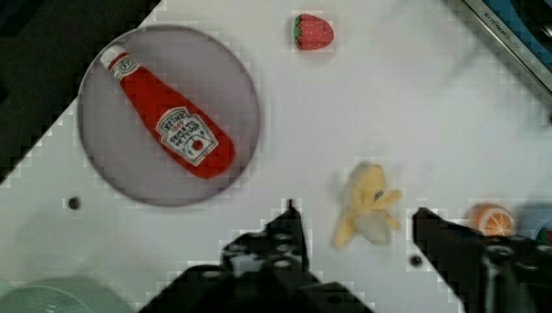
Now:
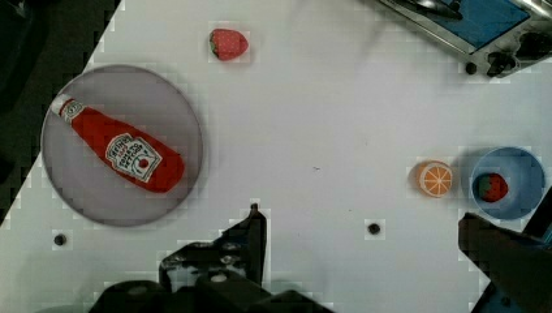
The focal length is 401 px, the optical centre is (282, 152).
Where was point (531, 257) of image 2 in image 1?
on the gripper
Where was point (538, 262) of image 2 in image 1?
on the gripper
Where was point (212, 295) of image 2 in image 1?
on the gripper
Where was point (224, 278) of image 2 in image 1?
on the gripper
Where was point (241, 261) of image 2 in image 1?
on the gripper
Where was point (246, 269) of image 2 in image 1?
on the gripper
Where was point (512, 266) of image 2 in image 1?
on the gripper
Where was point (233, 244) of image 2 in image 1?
on the gripper
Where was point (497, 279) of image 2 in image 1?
on the gripper
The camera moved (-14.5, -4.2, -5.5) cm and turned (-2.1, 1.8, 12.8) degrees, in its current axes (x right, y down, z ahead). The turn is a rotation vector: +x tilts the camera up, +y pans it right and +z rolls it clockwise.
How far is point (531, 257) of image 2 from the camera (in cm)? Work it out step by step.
Same point in image 1: it moves with the camera, so can't triangulate
Depth ≈ 12.2 cm
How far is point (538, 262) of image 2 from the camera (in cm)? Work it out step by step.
Same point in image 1: it moves with the camera, so can't triangulate
Depth ≈ 11.9 cm
